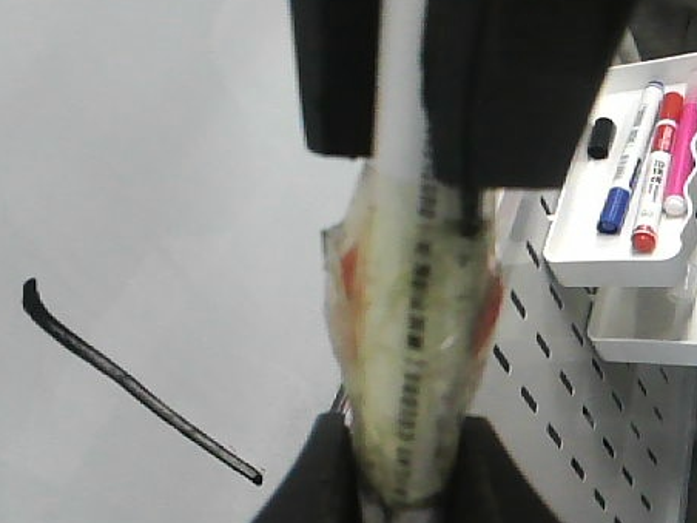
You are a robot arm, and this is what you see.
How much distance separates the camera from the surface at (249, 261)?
258 millimeters
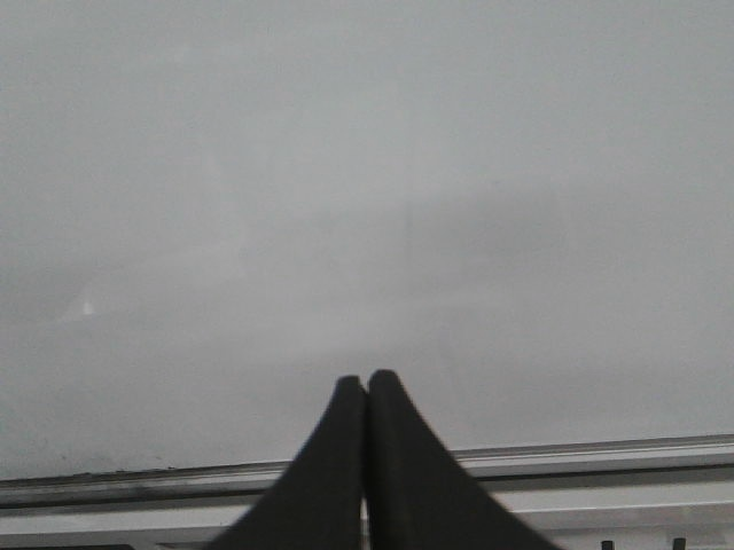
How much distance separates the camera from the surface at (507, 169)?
198 millimeters
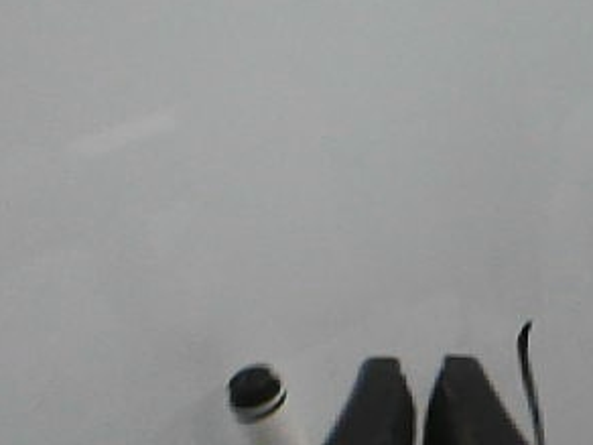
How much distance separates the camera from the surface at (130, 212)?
268 millimeters
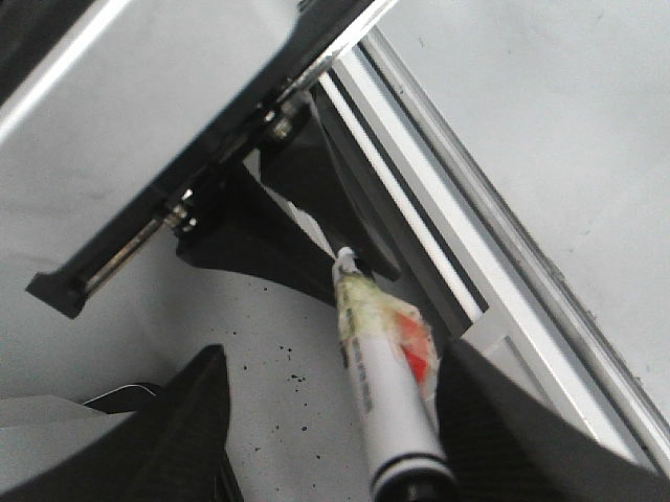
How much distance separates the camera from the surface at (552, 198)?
248 millimeters
